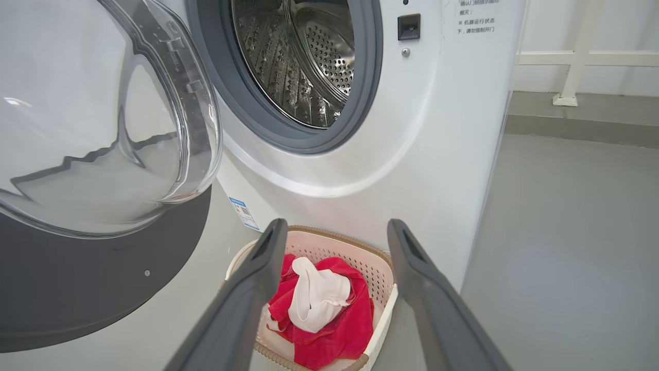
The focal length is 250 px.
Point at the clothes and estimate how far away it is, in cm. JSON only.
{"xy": [319, 304], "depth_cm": 42.9}
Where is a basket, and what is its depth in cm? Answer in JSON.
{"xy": [370, 268], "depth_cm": 49.7}
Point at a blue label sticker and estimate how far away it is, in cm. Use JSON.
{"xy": [242, 211], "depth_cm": 72.9}
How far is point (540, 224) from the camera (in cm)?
61.9
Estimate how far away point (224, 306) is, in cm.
6.8
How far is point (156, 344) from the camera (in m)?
0.577
